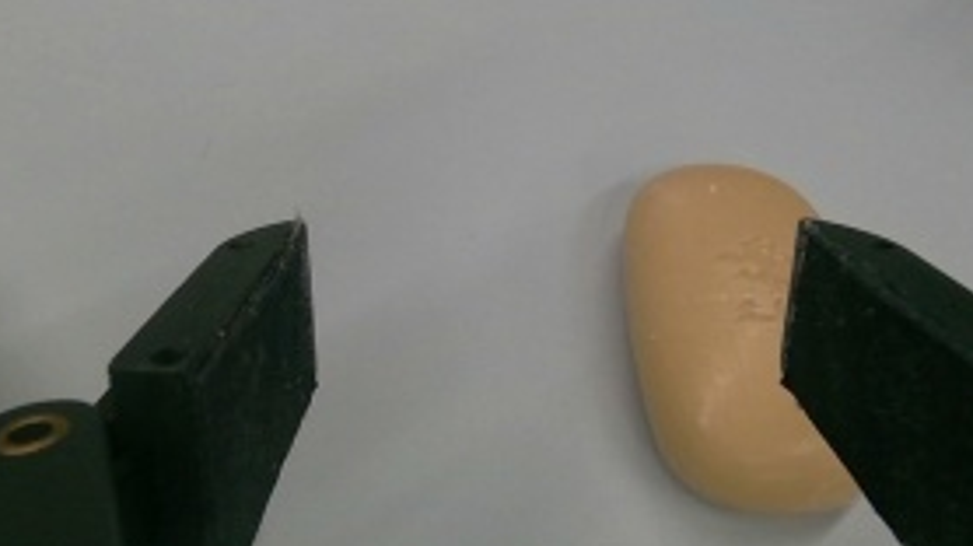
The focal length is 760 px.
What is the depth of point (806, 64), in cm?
26.0
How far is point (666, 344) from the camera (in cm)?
17.0
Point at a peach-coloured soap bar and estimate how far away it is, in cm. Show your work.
Pixel: (715, 215)
Opposite edges: (703, 167), (758, 509)
Apparent span = √((758 − 703)² + (509 − 167)²) = 346 px
Physical span ≈ 8.6 cm
Distance = focal length × physical span ÷ apparent span = 760 × 8.6 ÷ 346 = 18.9 cm
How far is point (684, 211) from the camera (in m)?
0.191
